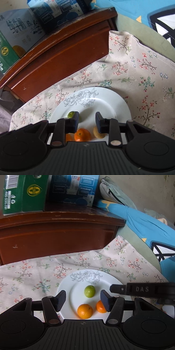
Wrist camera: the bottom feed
[INFO] which nearer the green carton at [23, 194] vs the blue carton at [74, 188]: the green carton
[INFO] distance the dark wooden cabinet at [51, 234] to the fruit plate at [72, 282]: 157mm
[INFO] spatial distance the grey pillow at [113, 191] to the blue carton at [74, 188]: 189mm
[INFO] the floral cloth at [29, 274] distance to camera: 263mm
[INFO] farther from camera (the grey pillow at [113, 191] vs pixel [61, 239]): the grey pillow at [113, 191]
[INFO] the fruit plate at [72, 282] camera depth: 271mm
[INFO] the green carton at [23, 194] to pixel [40, 188] dist: 44mm
